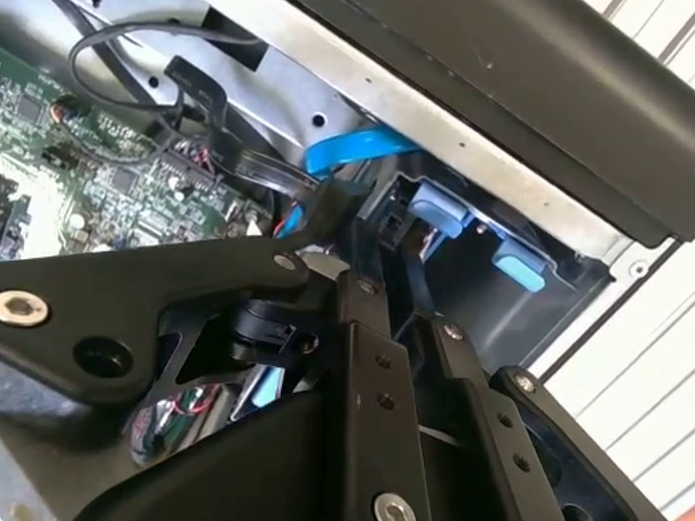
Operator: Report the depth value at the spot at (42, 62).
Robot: Approximately 29.4 cm
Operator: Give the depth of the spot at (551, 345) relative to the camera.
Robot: Approximately 16.2 cm
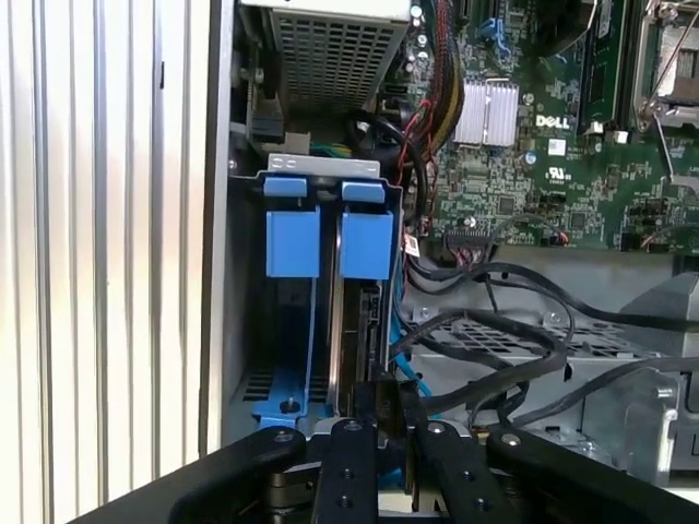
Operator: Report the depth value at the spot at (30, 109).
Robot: Approximately 28.8 cm
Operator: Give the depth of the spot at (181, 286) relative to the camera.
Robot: Approximately 31.0 cm
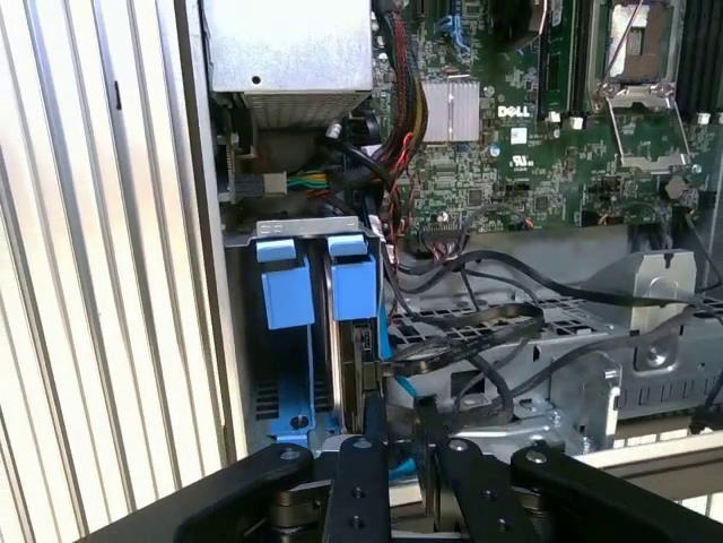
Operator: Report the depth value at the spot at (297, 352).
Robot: Approximately 32.1 cm
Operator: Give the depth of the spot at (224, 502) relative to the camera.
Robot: Approximately 8.7 cm
